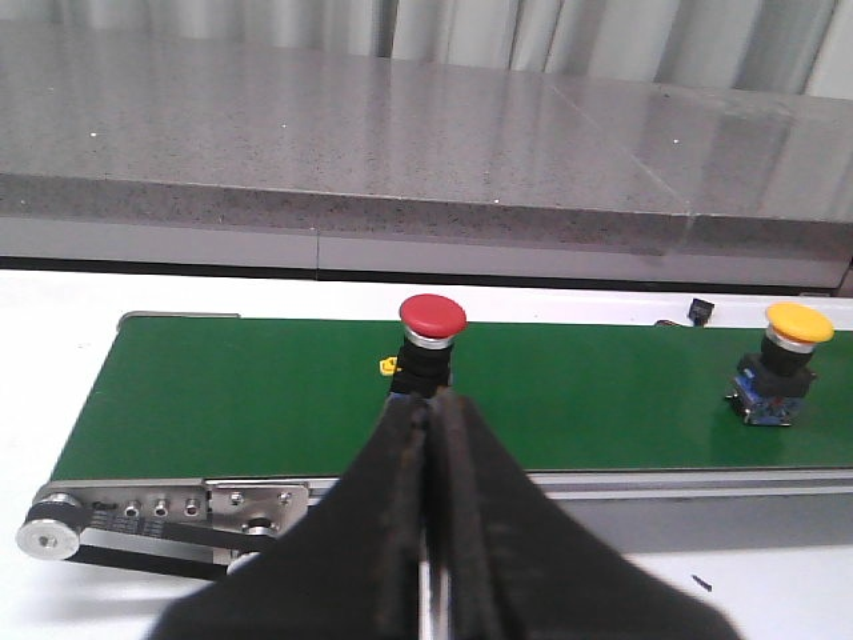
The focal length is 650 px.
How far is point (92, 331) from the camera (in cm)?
54.3
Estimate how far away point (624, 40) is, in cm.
124.5
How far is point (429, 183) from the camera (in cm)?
65.6
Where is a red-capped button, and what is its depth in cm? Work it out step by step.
Location: (433, 316)
Opposite edges: (400, 316), (465, 316)
Apparent span = 465 - 400 = 65 px
Real span ≈ 3.7 cm
Distance = focal length * real span / apparent span = 650 * 3.7 / 65 = 37.0 cm
